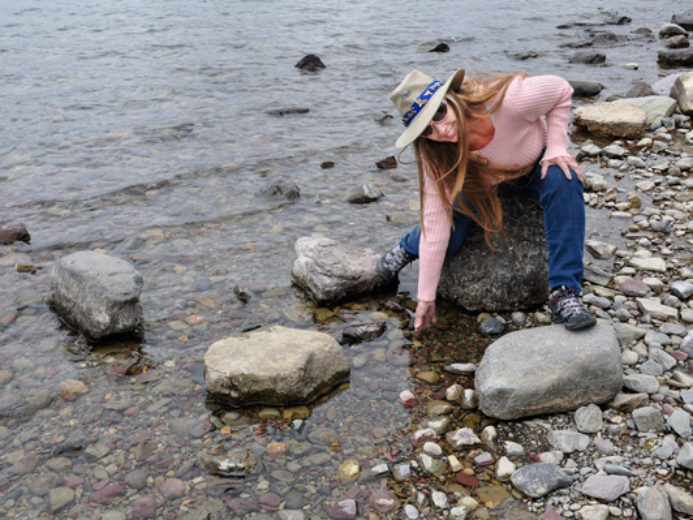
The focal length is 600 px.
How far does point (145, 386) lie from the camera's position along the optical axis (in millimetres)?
4048

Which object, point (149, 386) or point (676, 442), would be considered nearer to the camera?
point (676, 442)

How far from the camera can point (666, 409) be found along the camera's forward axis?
3478 mm

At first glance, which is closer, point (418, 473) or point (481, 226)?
point (418, 473)

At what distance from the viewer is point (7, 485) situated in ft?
10.7

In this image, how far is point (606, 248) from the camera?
540cm

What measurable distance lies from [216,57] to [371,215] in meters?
8.89

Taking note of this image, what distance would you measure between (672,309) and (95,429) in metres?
4.07

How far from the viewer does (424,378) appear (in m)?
4.11

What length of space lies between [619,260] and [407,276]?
6.08 feet

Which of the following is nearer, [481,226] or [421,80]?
[421,80]

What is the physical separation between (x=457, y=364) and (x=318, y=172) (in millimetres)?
4236

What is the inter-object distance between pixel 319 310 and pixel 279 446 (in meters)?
1.55

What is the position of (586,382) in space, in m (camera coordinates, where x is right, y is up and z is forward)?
(1.41, -0.72, 3.55)

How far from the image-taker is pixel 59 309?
479 cm

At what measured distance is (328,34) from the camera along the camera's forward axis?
16431 millimetres

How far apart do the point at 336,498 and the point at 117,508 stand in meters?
1.15

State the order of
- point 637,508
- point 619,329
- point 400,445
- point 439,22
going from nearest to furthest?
1. point 637,508
2. point 400,445
3. point 619,329
4. point 439,22

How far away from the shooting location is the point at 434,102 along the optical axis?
359cm

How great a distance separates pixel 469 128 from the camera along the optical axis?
391 cm

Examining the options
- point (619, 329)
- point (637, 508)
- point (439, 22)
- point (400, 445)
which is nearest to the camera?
point (637, 508)

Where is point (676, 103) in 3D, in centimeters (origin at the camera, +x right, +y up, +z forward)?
(476, 225, 873)

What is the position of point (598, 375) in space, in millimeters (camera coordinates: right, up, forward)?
(1484, -683, 3555)
